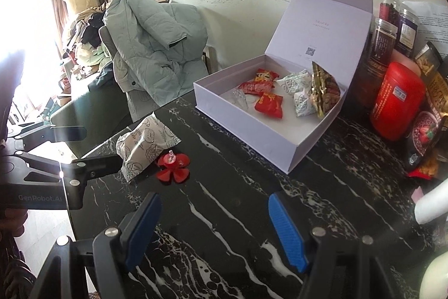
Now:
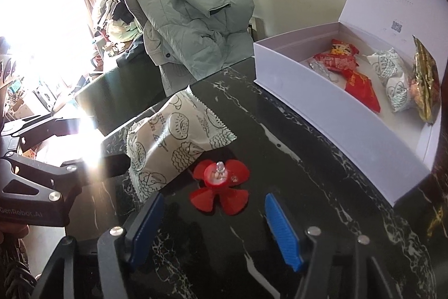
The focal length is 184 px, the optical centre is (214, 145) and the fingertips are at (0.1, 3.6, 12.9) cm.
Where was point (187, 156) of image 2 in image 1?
[154, 152]
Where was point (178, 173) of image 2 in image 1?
[149, 163]
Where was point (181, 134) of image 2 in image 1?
[150, 140]
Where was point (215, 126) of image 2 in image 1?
[169, 135]
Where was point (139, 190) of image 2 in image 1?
[126, 174]
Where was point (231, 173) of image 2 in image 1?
[178, 159]
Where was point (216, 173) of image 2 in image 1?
[169, 158]
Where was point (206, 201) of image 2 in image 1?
[166, 176]
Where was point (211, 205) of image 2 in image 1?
[169, 178]
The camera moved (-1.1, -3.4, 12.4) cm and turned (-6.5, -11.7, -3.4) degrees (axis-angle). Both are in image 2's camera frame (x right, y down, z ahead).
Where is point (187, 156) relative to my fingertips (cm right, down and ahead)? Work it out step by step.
Same point in image 1: (154, 152)
Lens distortion: small
Corrected for the turn = (154, 152) rotated by (6.5, 11.7, 3.4) degrees = (194, 129)
Disparity in y = 129 - 156 = -27 px
Pixels from centre = 129 - 145 = -16 px
Depth = (focal length * move down - pixels from centre * move ahead) / disparity = (184 * (-3.4) - (-16) * 12.4) / (-27) = (-625.6 - (-198.4)) / (-27) = -427.2 / (-27) = 15.8 cm
Right of the camera = (x - centre x) * depth / focal length = (187 - 214) * 15.8 / 184 = -2.3 cm
Down from the camera = (y - centre y) * depth / focal length = (156 - 145) * 15.8 / 184 = 0.9 cm
Offset = (right, down, depth) - fingertips = (-2.3, 0.9, 15.8) - (0.1, 3.6, 12.9) = (-2.4, -2.7, 2.9) cm
Would the fingertips close on that exact spot? no
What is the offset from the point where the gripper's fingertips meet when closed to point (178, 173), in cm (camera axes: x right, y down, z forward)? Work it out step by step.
Same point in image 1: (149, 163)
Lens distortion: small
Corrected for the turn = (149, 163) rotated by (6.5, 11.7, 3.4) degrees = (189, 139)
Disparity in y = 139 - 173 = -34 px
Pixels from centre = 139 - 145 = -6 px
Depth = (focal length * move down - pixels from centre * move ahead) / disparity = (184 * (-3.4) - (-6) * 12.4) / (-34) = (-625.6 - (-74.4)) / (-34) = -551.2 / (-34) = 16.2 cm
Right of the camera = (x - centre x) * depth / focal length = (178 - 214) * 16.2 / 184 = -3.2 cm
Down from the camera = (y - centre y) * depth / focal length = (173 - 145) * 16.2 / 184 = 2.5 cm
Offset = (right, down, depth) - fingertips = (-3.2, 2.5, 16.2) - (0.1, 3.6, 12.9) = (-3.3, -1.1, 3.3) cm
Would the fingertips close on that exact spot? no
